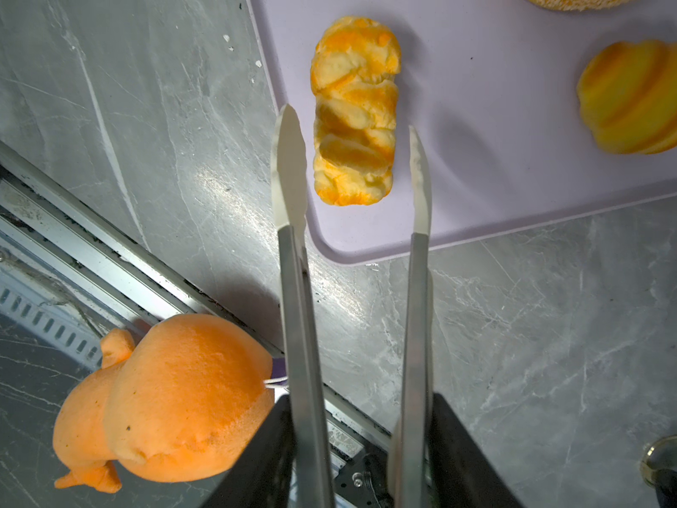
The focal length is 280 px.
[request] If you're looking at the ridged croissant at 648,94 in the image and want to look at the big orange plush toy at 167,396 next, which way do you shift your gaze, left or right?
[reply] Left.
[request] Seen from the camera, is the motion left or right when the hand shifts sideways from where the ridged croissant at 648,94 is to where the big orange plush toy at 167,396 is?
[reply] Left.
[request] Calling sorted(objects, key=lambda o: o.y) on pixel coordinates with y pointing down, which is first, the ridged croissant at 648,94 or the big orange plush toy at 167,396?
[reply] The ridged croissant.
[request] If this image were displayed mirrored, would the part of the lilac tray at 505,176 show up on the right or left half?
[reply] Left.
